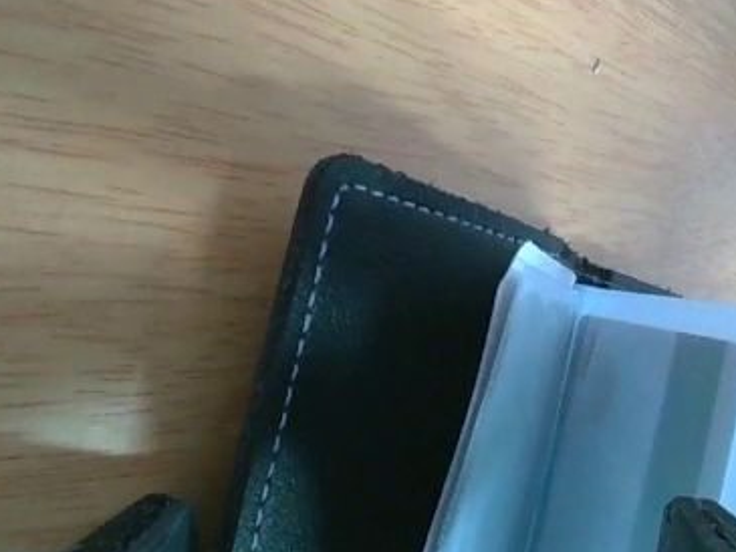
What distance is the surface at x=452, y=238 from the camera at?
1. 0.04 m
2. 0.06 m
3. 0.11 m
4. 0.02 m
3. 0.11 m
Tell me which of the surface at x=718, y=351 and the surface at x=676, y=79 is more distant from the lens.
1. the surface at x=718, y=351
2. the surface at x=676, y=79
2. the surface at x=676, y=79
From where this photo was taken, how far away is the surface at x=85, y=262?
1. 0.05 m
2. 0.09 m
3. 0.22 m
4. 0.14 m
2. 0.09 m
Report the depth value at the surface at x=630, y=256.
1. 0.06 m
2. 0.10 m
3. 0.18 m
3. 0.18 m
Let me check the distance from the surface at x=240, y=484 to the surface at x=718, y=351.
1. 0.13 m
2. 0.07 m
2. 0.07 m
What depth would a depth sensor at the camera report for the surface at x=363, y=55?
1. 0.21 m
2. 0.11 m
3. 0.03 m
4. 0.06 m
2. 0.11 m
